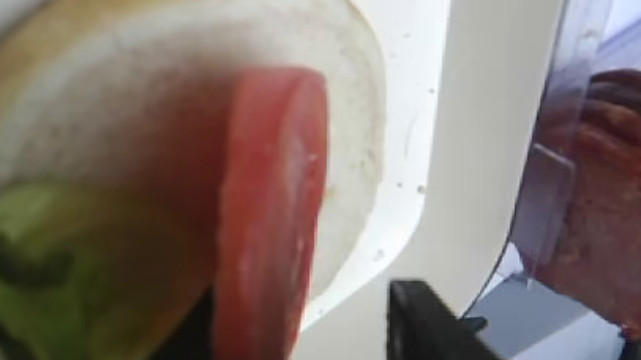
Current distance from fingertips to the tomato slice located at <277, 139>? No need to be exact.
~4cm
